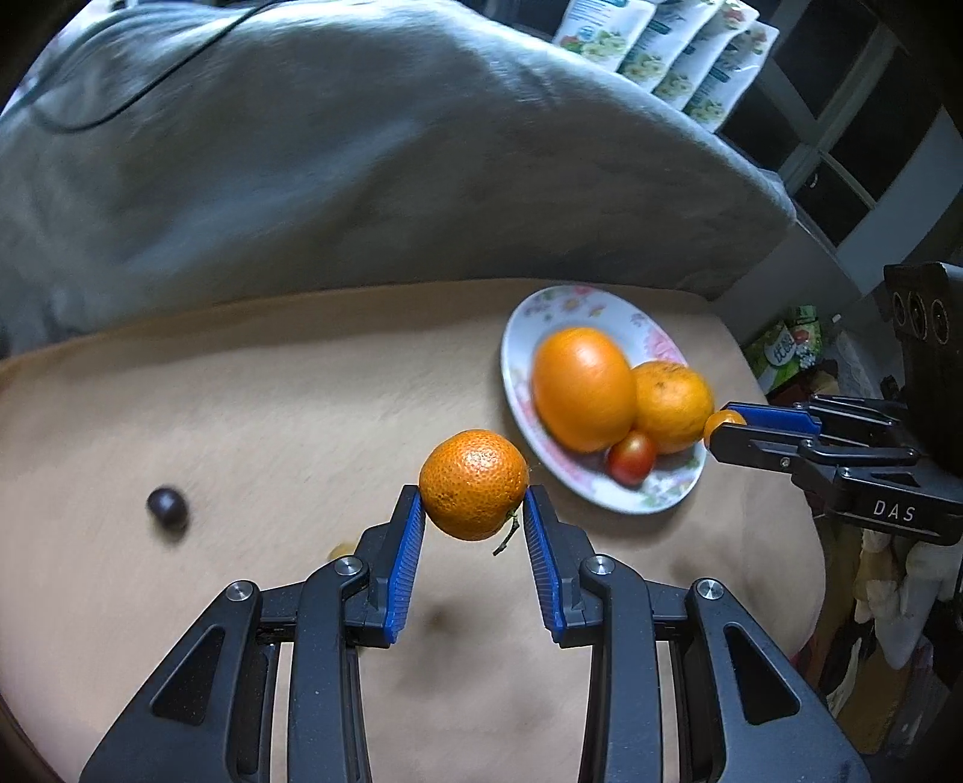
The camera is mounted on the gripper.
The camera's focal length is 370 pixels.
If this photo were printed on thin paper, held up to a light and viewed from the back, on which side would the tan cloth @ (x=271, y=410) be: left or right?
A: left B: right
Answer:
B
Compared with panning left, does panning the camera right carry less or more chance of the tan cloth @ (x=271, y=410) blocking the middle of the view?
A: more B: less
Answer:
B
